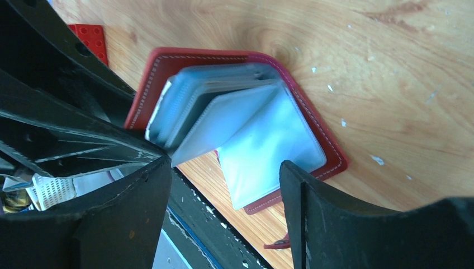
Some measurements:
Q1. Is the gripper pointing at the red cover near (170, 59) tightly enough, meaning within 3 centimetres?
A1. no

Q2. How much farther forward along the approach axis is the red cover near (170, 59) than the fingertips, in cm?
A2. 1.2 centimetres

